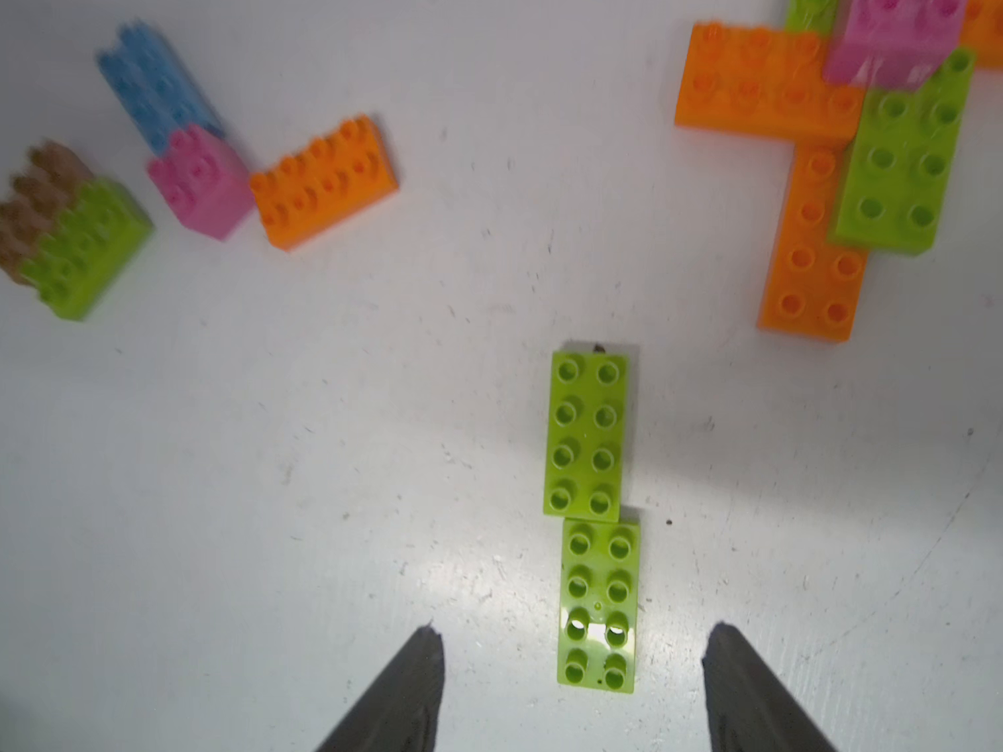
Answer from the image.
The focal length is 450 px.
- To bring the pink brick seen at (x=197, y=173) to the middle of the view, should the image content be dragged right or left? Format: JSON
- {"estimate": "right"}
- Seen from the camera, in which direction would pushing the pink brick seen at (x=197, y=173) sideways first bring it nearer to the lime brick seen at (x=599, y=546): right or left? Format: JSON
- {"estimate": "right"}
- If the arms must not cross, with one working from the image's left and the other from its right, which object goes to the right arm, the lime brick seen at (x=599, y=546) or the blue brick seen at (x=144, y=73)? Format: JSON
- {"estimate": "the lime brick"}
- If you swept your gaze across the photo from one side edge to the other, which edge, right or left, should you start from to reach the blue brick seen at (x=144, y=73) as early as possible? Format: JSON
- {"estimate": "left"}
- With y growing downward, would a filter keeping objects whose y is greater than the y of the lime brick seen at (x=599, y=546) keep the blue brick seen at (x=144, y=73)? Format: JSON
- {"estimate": "no"}
